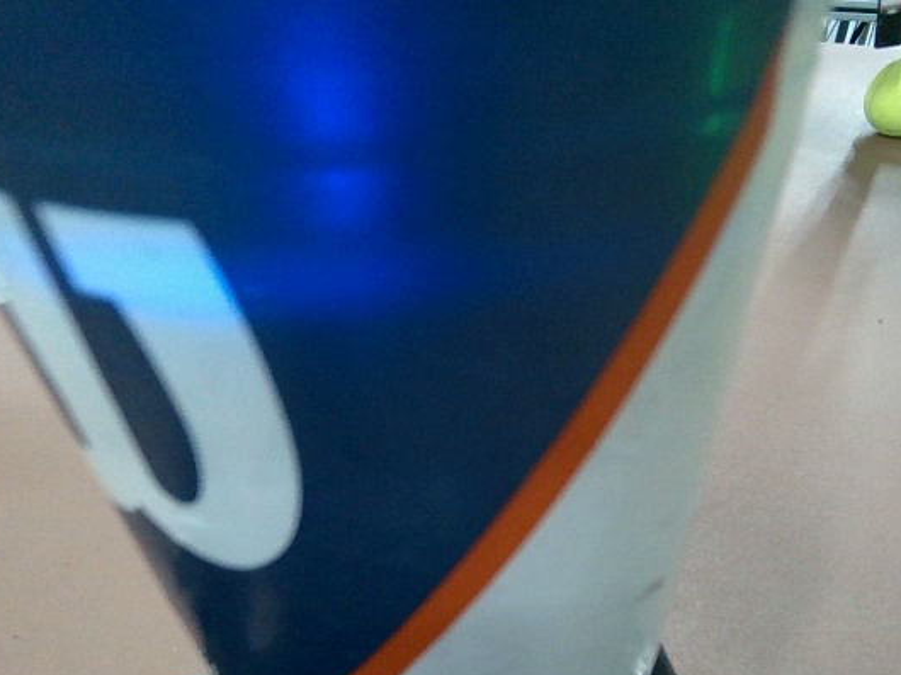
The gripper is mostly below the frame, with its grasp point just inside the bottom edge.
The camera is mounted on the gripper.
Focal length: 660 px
Prompt: How far the fingers are from the can near <461, 340>?
Response: 135 mm.

